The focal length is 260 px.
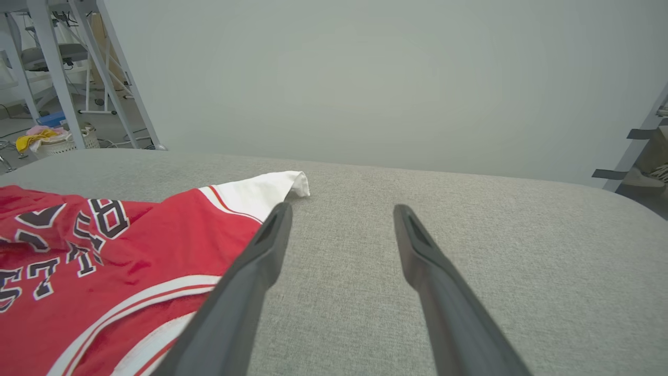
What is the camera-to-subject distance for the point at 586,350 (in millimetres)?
171

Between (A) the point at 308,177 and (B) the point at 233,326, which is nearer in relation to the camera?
(B) the point at 233,326

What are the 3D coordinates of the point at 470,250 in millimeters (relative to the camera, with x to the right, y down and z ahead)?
(135, 62, 248)

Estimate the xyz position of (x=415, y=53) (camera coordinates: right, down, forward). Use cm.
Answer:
(16.0, -26.0, 48.7)

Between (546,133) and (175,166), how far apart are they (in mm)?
714

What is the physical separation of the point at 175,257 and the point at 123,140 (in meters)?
1.701

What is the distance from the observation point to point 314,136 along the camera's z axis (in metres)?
0.634

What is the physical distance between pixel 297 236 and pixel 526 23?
20.63 inches

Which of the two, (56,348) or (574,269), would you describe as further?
(574,269)

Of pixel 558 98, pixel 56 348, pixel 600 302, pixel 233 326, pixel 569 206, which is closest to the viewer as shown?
pixel 233 326

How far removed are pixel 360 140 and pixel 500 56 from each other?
313 mm

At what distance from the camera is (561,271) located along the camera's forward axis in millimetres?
227

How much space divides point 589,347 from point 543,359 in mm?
41

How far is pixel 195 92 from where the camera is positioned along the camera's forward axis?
0.652 meters

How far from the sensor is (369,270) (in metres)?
0.229

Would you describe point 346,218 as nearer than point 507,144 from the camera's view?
Yes

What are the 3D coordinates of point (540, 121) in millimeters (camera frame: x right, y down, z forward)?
(416, -132, 497)

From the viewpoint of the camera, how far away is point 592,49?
0.416 metres

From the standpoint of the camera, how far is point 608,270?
0.229 m

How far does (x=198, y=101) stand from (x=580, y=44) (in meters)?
0.822

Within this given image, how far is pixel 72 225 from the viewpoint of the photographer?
0.238 m

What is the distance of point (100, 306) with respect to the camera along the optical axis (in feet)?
0.646

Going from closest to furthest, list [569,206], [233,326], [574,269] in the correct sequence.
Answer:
[233,326] < [574,269] < [569,206]
